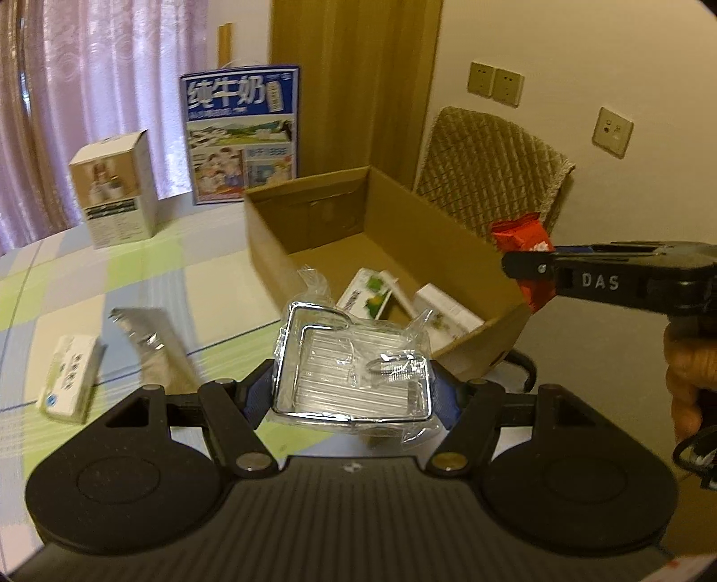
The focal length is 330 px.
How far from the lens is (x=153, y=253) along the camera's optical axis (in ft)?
1.679

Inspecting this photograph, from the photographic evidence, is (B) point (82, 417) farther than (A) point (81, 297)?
No

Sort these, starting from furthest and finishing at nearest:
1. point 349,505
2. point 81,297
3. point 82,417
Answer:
point 81,297 → point 82,417 → point 349,505

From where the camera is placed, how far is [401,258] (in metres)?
0.527

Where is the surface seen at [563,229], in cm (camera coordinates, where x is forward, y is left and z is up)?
(68.6, -50.2, 14.2)

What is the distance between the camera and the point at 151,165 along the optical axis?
1.785 ft

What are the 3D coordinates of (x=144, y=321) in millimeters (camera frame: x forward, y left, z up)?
(335, 244, -37)

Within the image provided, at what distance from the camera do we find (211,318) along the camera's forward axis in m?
0.425

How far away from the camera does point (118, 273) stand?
18.37 inches

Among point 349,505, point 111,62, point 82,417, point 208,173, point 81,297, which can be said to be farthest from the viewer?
point 111,62

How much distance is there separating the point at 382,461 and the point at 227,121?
632mm

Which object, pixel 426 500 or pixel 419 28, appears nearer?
pixel 426 500

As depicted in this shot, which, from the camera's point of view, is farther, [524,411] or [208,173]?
[208,173]

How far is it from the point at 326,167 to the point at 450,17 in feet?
1.900

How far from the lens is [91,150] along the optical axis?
1.390ft

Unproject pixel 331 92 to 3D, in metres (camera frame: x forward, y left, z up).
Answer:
(0.716, 0.056, 0.477)

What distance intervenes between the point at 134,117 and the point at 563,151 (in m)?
1.508

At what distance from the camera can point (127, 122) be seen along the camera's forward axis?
1.037m

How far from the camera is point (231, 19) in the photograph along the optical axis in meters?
0.701

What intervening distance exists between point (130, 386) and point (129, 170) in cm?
35.1

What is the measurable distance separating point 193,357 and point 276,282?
0.140 meters

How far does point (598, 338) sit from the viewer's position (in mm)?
674

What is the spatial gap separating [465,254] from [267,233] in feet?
0.782
